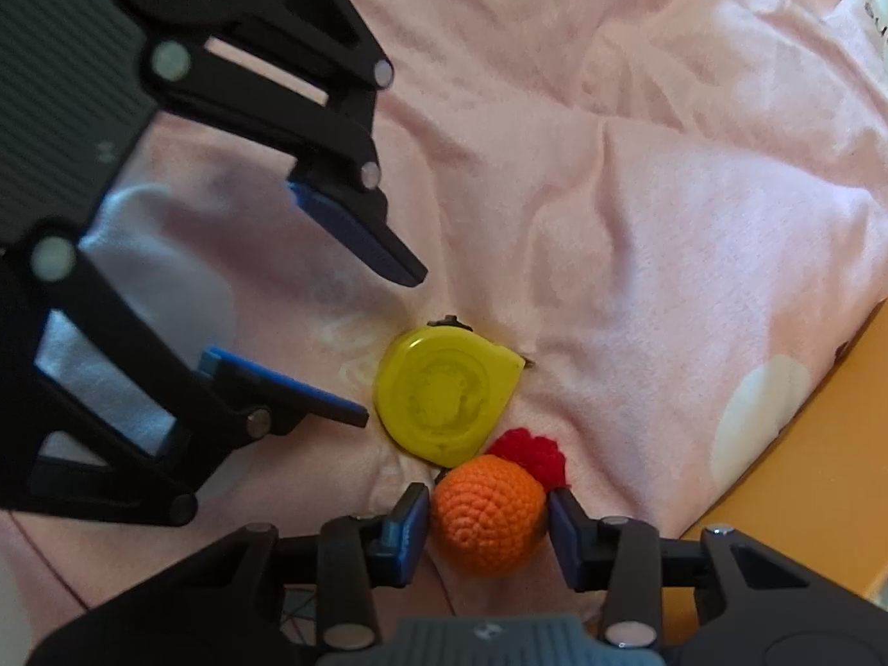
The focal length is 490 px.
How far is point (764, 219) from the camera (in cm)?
17.8
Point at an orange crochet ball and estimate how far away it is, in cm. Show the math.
Pixel: (490, 505)
Edges: (439, 482), (536, 547)
Apparent size = sqrt((536 - 439)^2 + (547 - 482)^2) = 117 px
True size: about 3.5 cm
Depth = focal length * true size / apparent size = 490 * 3.5 / 117 = 14.7 cm
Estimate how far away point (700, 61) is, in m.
0.202
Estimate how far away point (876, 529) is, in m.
0.078
